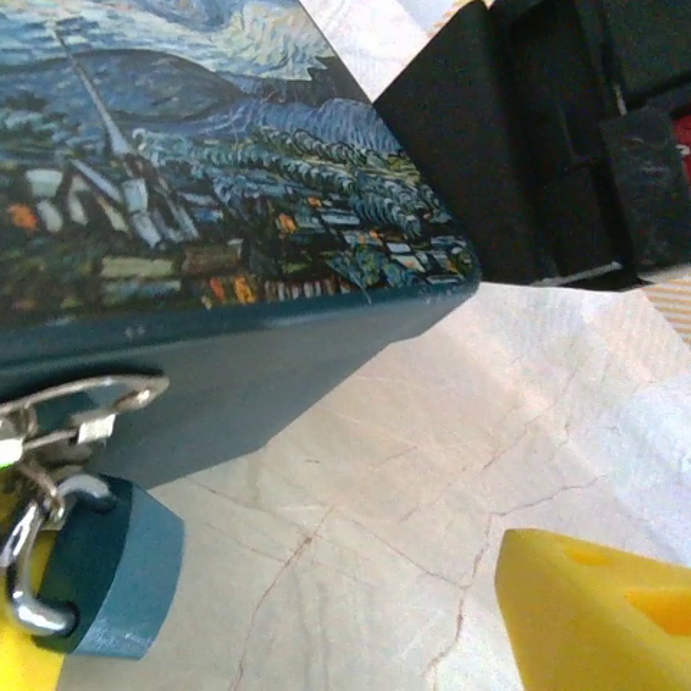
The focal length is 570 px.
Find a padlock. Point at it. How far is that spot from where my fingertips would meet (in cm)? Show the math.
Where the fingertips would meet: pixel (287, 561), depth ≈ 9.3 cm
Padlock: pixel (107, 593), depth ≈ 7.5 cm
Forward = object depth - fingertip depth = 7.5 - 9.3 = -1.8 cm
Right of the fingertips ≈ -2.4 cm
Down from the fingertips ≈ -0.2 cm
Total distance = sqrt(forward^2 + right^2 + down^2) = sqrt((-1.8)^2 + (-2.4)^2 + (-0.2)^2) = 3.0 cm
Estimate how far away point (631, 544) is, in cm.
23.9
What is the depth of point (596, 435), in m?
0.279
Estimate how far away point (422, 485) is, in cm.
18.2
